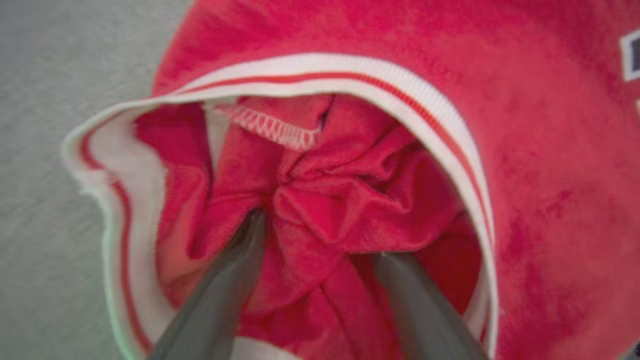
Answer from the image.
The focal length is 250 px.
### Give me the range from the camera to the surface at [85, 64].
4.2 in

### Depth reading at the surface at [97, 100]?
4.2 in

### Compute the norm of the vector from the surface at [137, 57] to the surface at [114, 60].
0.4 in

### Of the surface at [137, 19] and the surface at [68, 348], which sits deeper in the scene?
the surface at [137, 19]

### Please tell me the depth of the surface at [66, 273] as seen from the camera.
3.7 in

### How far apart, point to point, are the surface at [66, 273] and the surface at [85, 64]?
3.7 in

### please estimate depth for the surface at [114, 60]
4.3 in

